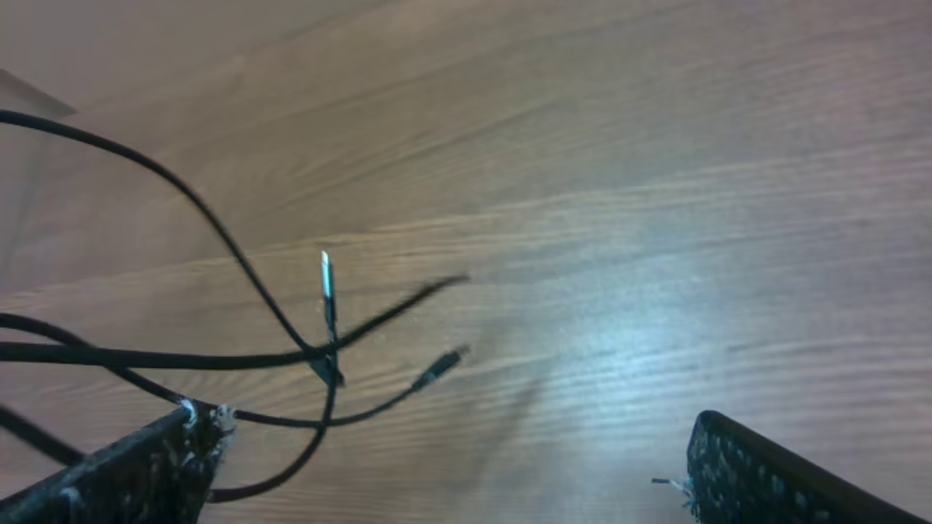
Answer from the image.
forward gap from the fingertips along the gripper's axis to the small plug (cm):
32.4
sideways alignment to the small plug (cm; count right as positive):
-1.7
